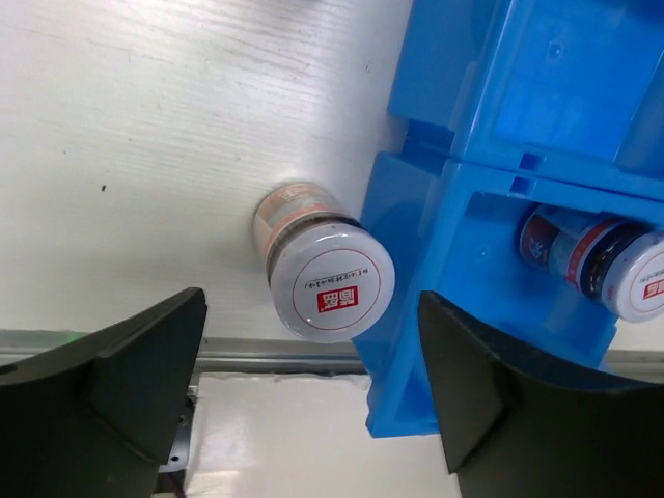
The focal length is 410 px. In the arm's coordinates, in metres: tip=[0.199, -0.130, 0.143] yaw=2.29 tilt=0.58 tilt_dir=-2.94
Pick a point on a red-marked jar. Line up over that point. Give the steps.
Red-marked jar: pixel (324, 281)
Spot straight below the gripper: (284, 255)
Error right in the picture ≈ 0.018 m
Error up in the picture ≈ -0.013 m
Picture right, in the arm's axes = (cos(yaw), sin(yaw)) = (cos(2.29), sin(2.29)) = (-0.659, 0.752)
Picture up, in the arm's axes = (-sin(yaw), cos(yaw)) = (-0.752, -0.659)
Move = error right × picture right + error up × picture up = 0.018 × (-0.659, 0.752) + (-0.013) × (-0.752, -0.659) = (-0.002, 0.022) m
New position = tip + move = (0.199, -0.130) + (-0.002, 0.022) = (0.197, -0.108) m
Distance to move = √((-0.002)² + 0.022²) = 0.022 m
Already lined up (within 0.02 m)? 0.022 ≥ 0.02, so no
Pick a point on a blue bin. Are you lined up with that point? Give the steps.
Blue bin: pixel (540, 93)
Spot straight below the gripper: (284, 255)
Error right in the picture ≈ 0.205 m
Error up in the picture ≈ 0.067 m
Picture right, in the arm's axes = (cos(yaw), sin(yaw)) = (cos(2.29), sin(2.29)) = (-0.659, 0.752)
Picture up, in the arm's axes = (-sin(yaw), cos(yaw)) = (-0.752, -0.659)
Move = error right × picture right + error up × picture up = 0.205 × (-0.659, 0.752) + 0.067 × (-0.752, -0.659) = (-0.185, 0.110) m
New position = tip + move = (0.199, -0.130) + (-0.185, 0.110) = (0.014, -0.020) m
Distance to move = √((-0.185)² + 0.110²) = 0.215 m
Lined up (within 0.02 m)? 0.215 ≥ 0.02, so no
